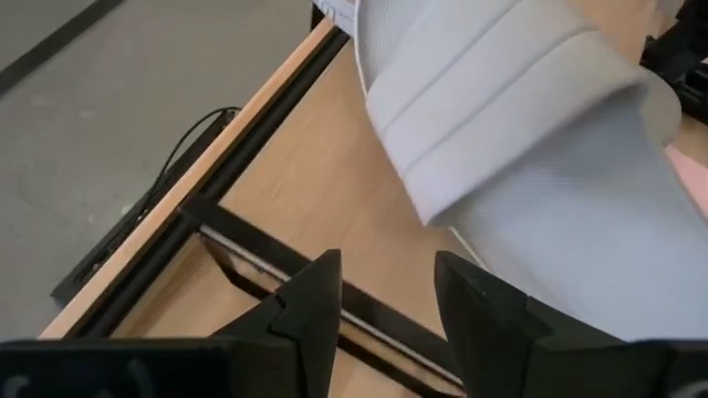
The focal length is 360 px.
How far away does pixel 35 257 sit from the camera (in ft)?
3.353

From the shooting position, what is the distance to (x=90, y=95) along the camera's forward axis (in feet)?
3.989

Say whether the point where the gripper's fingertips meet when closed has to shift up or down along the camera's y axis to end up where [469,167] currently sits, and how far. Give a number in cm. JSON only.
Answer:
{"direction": "up", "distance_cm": 3.3}

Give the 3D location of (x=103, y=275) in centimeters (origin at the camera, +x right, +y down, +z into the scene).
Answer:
(-20.0, 5.8, 27.9)

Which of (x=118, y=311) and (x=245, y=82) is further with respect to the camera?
(x=245, y=82)

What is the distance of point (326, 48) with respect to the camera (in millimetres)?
394

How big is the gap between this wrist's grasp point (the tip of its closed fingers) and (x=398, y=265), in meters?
0.077

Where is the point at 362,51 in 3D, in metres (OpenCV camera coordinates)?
(0.003, -0.077, 0.183)

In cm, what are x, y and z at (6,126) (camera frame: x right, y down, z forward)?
(-112.0, -24.2, 113.3)

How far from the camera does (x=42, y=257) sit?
1.025m

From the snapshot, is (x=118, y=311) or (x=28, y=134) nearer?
(x=118, y=311)

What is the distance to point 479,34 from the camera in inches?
5.61

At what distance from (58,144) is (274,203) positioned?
133.9 cm

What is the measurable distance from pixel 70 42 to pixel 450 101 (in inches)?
64.48

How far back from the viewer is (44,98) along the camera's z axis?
1.184m

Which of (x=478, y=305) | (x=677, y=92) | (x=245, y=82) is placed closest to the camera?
(x=478, y=305)

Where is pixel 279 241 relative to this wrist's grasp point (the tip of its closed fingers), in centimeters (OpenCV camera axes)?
(-4.5, -0.1, 5.1)

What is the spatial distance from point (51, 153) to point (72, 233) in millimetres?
288

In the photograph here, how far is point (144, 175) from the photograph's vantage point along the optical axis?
3.787 feet

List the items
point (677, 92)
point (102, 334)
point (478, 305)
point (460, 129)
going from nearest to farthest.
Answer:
1. point (478, 305)
2. point (460, 129)
3. point (102, 334)
4. point (677, 92)

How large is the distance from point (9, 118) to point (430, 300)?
153.8 cm

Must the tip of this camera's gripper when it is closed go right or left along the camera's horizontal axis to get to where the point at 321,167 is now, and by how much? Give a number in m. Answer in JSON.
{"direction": "left", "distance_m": 0.030}

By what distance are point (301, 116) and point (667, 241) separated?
0.182m

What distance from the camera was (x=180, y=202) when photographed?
0.312 m

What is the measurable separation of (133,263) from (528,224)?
11.41 inches

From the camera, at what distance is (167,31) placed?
4.466ft

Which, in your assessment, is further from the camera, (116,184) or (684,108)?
(116,184)
